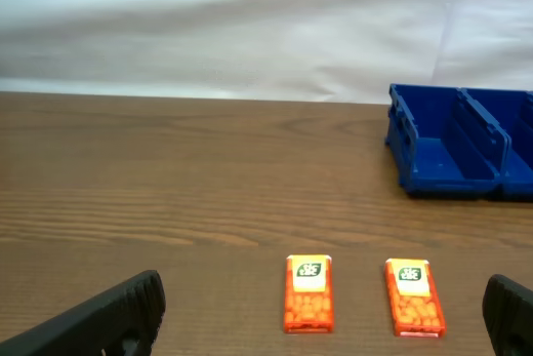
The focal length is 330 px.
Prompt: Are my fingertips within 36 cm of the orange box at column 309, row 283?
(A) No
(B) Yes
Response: (B)

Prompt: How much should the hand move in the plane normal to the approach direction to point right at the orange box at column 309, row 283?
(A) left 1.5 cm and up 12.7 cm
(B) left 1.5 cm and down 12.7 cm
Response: (B)

